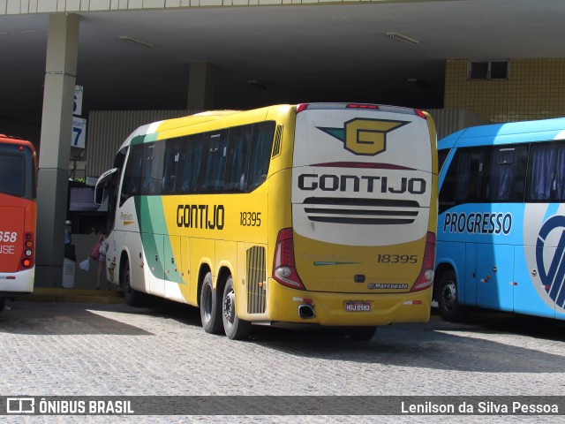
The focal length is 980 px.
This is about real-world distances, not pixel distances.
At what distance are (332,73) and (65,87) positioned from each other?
31.6ft

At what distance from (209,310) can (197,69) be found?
1392 cm

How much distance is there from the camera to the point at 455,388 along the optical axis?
33.6 ft

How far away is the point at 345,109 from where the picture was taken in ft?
42.7

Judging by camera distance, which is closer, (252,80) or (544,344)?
(544,344)

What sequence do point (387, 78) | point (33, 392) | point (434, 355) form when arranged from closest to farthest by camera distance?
1. point (33, 392)
2. point (434, 355)
3. point (387, 78)

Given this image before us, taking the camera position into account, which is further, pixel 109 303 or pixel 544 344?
pixel 109 303

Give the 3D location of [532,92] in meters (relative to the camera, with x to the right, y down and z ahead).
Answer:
(6.31, -3.02, 24.75)

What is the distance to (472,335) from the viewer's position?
16.2m

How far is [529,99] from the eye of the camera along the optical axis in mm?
24906

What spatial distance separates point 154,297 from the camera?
20.5 m

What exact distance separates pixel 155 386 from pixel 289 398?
1389 mm

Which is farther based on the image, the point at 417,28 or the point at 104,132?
the point at 104,132

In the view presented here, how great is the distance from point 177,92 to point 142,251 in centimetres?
1686

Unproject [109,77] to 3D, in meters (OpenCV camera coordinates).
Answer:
(-5.65, -4.39, 31.98)

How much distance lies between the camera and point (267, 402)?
9078mm

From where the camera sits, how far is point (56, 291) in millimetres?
20516

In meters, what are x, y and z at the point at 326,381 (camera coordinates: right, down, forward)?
(0.47, 1.81, 10.52)

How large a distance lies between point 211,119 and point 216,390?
7007mm

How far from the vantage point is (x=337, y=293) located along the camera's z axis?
12812mm

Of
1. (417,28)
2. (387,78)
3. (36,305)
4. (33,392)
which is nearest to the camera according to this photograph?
(33,392)

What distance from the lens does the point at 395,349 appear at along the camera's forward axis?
13.8 metres

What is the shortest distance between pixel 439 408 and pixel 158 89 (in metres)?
26.6
